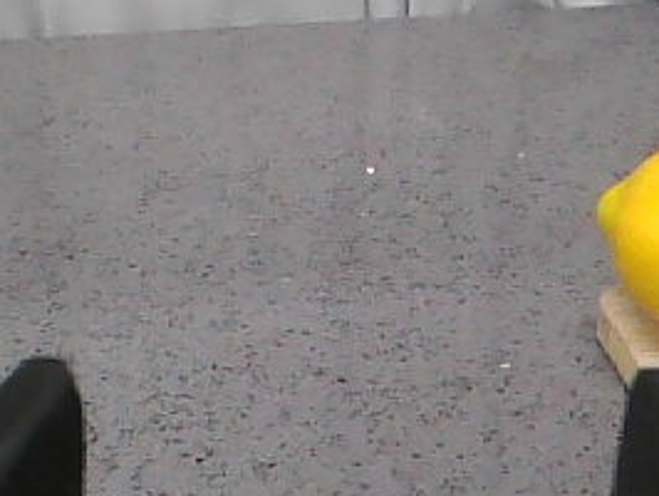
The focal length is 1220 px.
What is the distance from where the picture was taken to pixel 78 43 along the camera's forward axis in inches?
28.17

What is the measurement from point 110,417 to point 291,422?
0.06 meters

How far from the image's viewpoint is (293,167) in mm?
571

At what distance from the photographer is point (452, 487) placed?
384 millimetres

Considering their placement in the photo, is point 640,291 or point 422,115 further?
point 422,115

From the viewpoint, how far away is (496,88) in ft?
2.10

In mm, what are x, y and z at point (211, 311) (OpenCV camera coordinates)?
(-45, 24, 471)

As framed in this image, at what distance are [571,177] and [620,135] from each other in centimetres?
5.2

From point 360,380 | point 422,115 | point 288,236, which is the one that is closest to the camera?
point 360,380

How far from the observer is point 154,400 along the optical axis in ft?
1.40

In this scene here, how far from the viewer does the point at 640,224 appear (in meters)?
0.38

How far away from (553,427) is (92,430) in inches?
5.93

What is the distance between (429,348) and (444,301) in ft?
0.10

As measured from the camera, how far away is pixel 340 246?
0.51 m

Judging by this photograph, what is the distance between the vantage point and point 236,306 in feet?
1.55

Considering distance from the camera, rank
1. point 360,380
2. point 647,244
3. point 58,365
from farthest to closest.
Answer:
point 360,380
point 647,244
point 58,365

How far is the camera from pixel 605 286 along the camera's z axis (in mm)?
475

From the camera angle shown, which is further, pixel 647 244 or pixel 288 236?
pixel 288 236

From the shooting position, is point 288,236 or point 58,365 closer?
point 58,365

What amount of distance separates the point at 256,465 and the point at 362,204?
0.561ft

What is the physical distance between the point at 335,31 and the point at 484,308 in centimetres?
30.3

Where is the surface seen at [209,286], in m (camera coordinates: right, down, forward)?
(-0.047, 0.015, 0.487)

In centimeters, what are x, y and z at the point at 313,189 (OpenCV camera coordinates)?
(-0.7, -2.6, 55.1)
